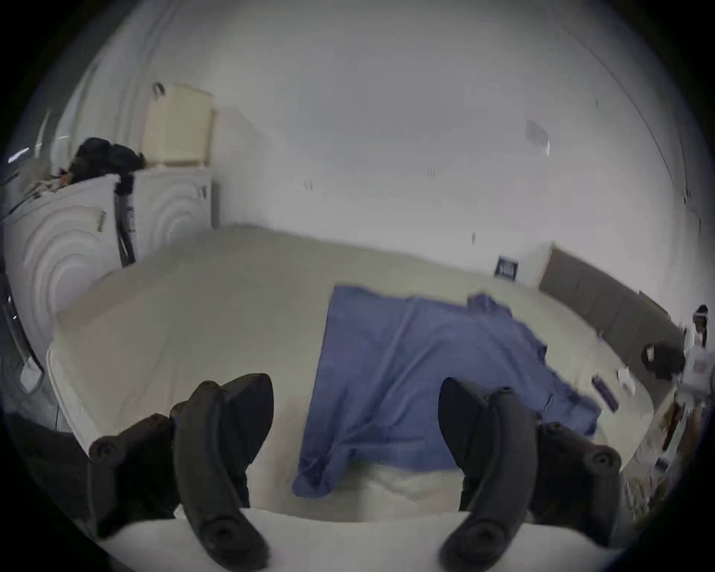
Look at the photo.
Input: Where along the depth axis is the spot at pixel (365,124), counting from the camera? A rough figure will do.
Output: 90cm.
Input: Where along the depth axis is the spot at pixel (529,184), counting from the camera? A rough figure will do.
Output: 92cm.
Input: Where along the depth axis is the spot at pixel (517,196), counting from the camera? A rough figure will do.
Output: 97cm.
